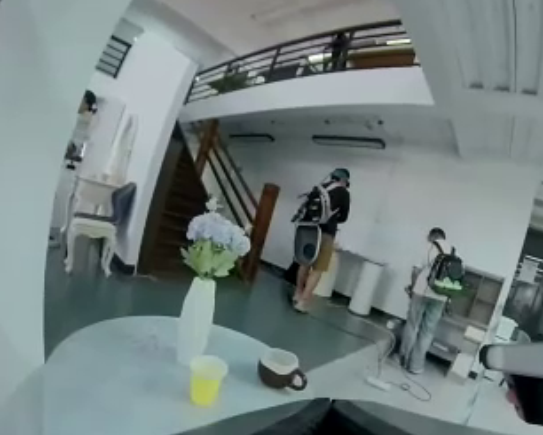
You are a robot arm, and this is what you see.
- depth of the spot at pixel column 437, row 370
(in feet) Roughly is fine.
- 8 ft
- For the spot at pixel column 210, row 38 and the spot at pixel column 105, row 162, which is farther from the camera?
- the spot at pixel column 210, row 38
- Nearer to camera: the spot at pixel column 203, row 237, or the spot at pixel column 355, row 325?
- the spot at pixel column 203, row 237
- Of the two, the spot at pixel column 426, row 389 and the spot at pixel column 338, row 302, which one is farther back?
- the spot at pixel column 338, row 302
